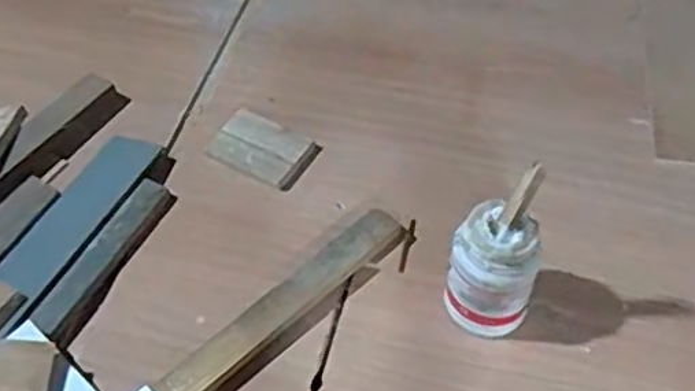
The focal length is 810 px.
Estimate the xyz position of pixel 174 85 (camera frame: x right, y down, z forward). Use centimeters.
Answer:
(-22.3, -14.2, 102.9)

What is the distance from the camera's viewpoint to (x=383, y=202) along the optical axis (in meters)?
0.92

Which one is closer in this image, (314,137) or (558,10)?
(314,137)

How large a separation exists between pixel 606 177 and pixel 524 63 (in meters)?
0.20

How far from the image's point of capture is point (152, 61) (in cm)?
107.5

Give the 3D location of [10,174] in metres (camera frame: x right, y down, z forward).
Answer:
(-0.389, -0.023, 0.907)

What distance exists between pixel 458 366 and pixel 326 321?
13.3 cm

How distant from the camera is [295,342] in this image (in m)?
0.81

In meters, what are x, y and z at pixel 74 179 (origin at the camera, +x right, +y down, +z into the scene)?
(-0.324, -0.019, 0.941)

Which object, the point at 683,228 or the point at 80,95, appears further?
the point at 80,95

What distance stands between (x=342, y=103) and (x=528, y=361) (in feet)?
1.26

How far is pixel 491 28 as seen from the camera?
1.10m

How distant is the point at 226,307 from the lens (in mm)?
838

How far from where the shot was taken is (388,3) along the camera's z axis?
1.12 m

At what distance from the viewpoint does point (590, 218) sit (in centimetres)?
89.4

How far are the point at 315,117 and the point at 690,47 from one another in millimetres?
479

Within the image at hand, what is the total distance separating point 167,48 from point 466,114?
411mm

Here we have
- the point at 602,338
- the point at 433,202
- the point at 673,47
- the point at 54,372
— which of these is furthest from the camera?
the point at 673,47

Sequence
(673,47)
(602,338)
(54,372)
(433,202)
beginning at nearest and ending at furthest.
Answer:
1. (54,372)
2. (602,338)
3. (433,202)
4. (673,47)

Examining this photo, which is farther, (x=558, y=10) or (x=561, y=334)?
(x=558, y=10)

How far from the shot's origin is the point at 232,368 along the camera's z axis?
77.7cm

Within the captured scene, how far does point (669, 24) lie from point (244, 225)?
0.61m

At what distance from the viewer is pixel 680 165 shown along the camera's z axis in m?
0.95
